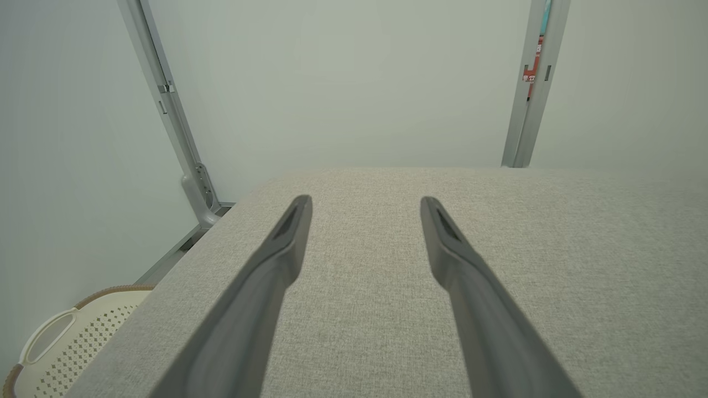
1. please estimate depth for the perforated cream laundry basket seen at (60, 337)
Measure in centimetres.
~46.5 cm.
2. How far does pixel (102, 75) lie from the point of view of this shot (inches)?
~22.6 in.
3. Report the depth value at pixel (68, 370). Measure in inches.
~18.2 in.
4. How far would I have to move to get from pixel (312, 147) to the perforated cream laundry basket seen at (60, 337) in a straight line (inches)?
~27.2 in.
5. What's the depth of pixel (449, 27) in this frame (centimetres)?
~62.0 cm.
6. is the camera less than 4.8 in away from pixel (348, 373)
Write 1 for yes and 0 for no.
0
